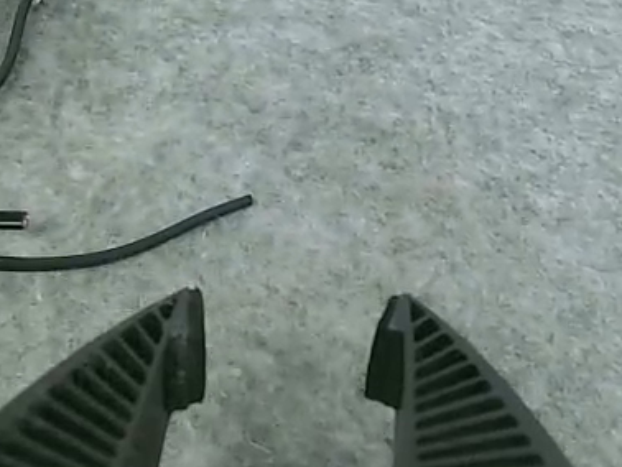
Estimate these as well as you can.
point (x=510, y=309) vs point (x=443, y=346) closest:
Point (x=443, y=346)
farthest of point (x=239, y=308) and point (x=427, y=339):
Point (x=239, y=308)
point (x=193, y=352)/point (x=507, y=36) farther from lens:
Point (x=507, y=36)
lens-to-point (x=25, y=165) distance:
21 cm
